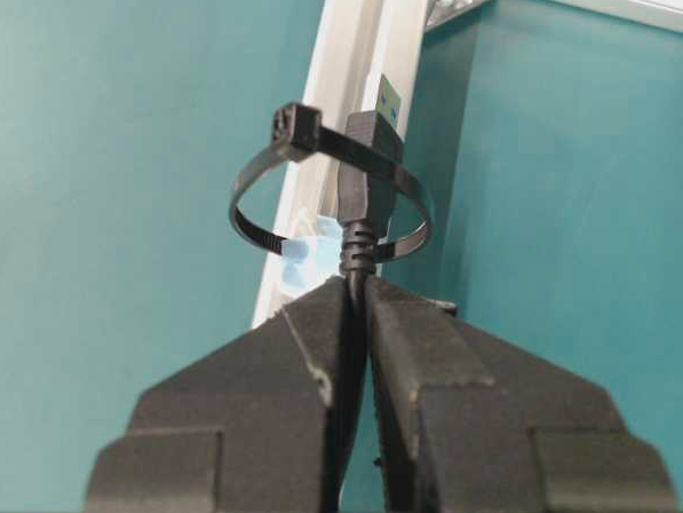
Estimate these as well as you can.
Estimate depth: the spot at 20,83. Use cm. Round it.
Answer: The camera is 23 centimeters from the spot at 20,83.
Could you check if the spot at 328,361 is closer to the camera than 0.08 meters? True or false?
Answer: false
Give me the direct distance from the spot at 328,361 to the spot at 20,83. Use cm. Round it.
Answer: About 17 centimeters, straight-line.
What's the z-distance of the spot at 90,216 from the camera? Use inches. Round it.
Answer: That's 8 inches.
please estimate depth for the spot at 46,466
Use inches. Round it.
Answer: It's 8 inches away.
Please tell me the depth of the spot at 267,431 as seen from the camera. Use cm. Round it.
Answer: The depth is 8 centimeters.
